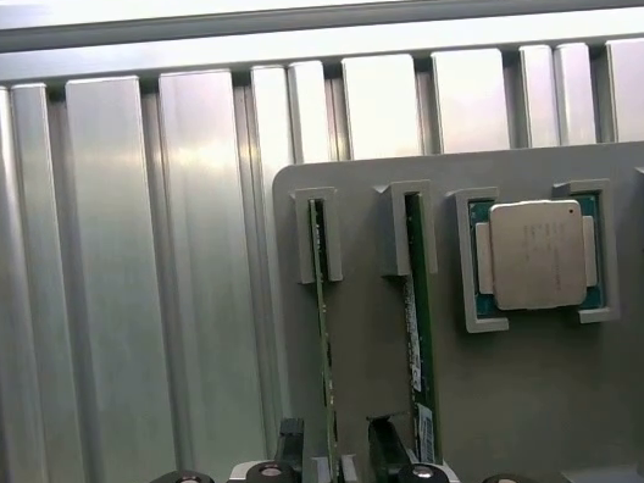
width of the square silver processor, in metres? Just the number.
0.038
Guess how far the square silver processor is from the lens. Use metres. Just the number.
0.191
